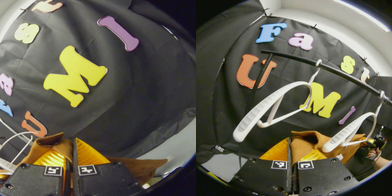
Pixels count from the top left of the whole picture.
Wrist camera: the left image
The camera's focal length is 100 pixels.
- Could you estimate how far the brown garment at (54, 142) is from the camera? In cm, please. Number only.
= 11.0
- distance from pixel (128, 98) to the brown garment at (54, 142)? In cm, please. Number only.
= 56.8
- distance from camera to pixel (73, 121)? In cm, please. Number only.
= 64.2
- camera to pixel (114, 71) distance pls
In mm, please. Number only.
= 530
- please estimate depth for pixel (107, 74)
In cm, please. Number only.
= 53.5
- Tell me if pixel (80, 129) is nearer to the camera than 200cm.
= Yep
